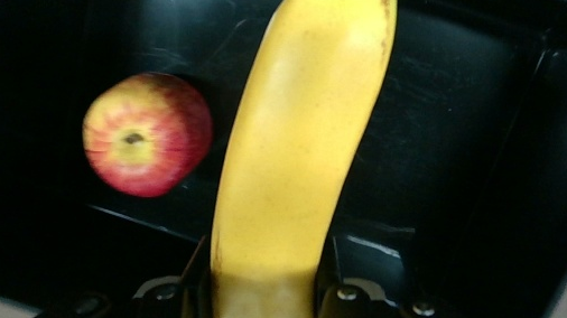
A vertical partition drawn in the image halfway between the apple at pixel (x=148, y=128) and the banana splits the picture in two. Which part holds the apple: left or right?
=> left
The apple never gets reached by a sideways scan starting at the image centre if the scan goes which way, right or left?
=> right
